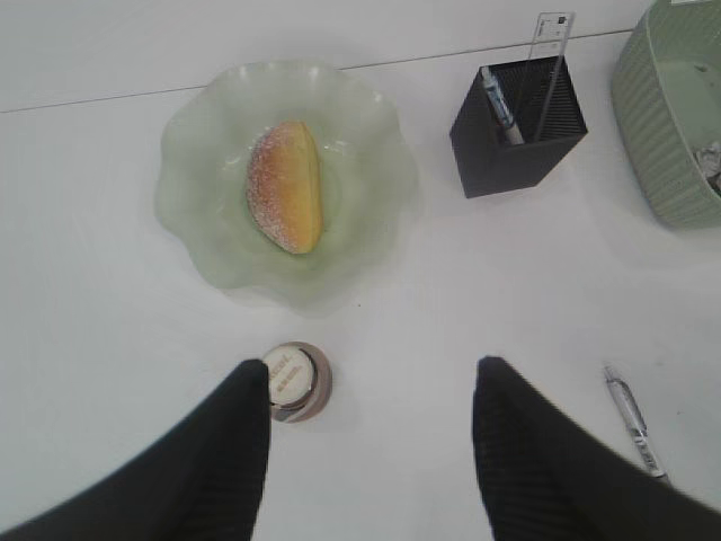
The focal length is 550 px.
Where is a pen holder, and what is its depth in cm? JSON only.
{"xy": [513, 158], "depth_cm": 44.7}
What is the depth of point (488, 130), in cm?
44.1
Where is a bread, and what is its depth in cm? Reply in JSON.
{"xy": [290, 186], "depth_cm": 45.4}
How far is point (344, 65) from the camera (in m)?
0.563
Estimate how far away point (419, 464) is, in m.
0.461
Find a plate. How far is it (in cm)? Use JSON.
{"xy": [197, 225], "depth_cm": 46.7}
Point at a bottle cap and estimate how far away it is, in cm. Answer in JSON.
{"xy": [295, 378], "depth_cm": 31.4}
